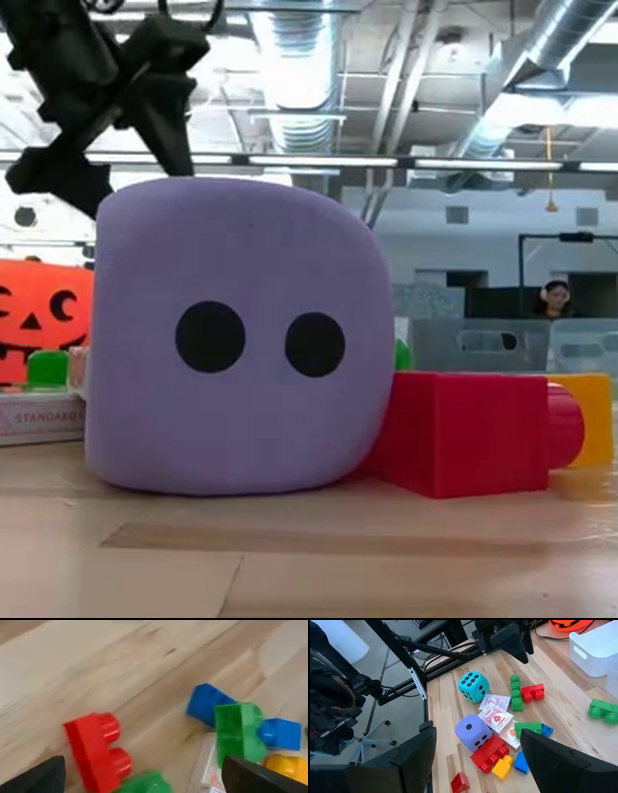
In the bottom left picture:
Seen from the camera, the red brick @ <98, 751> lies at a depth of 20.9 centimetres.
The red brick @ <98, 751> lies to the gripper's left.
